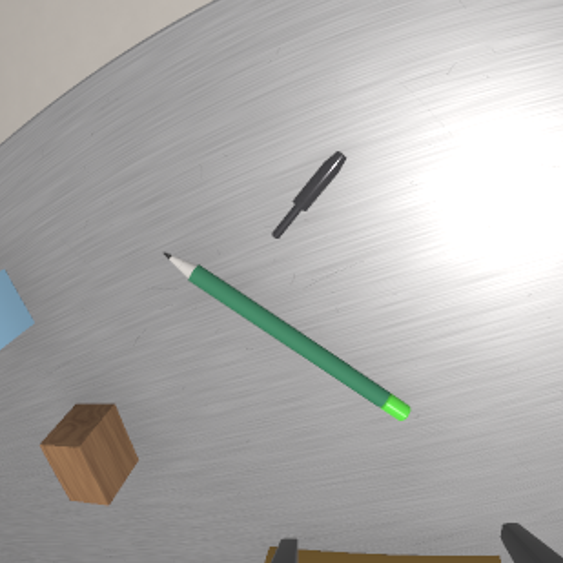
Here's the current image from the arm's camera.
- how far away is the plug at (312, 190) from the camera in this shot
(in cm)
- 20 centimetres.
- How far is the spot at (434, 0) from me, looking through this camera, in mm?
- 164 millimetres.
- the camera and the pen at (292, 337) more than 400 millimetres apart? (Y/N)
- N.
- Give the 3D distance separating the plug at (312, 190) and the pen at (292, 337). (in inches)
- 3 inches.
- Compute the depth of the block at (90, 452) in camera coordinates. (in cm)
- 25 centimetres.
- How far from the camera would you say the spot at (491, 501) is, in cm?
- 24 centimetres.
